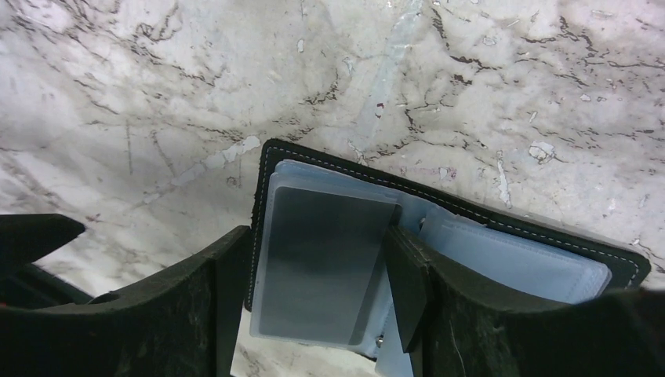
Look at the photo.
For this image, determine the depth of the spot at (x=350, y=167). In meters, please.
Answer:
0.146 meters.
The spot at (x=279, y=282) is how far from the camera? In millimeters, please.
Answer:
157 millimeters.
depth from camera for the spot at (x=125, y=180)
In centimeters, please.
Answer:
19.6 centimeters.
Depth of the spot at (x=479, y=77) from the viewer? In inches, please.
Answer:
4.7 inches.
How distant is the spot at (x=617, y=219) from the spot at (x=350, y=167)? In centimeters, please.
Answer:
10.2 centimeters.
